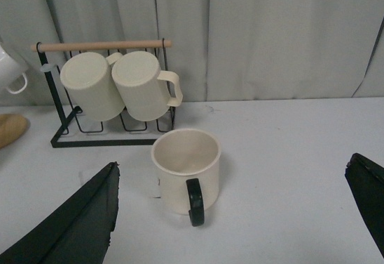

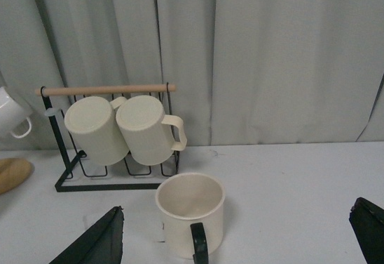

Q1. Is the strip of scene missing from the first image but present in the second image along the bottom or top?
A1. Top.

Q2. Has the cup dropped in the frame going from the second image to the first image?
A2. No.

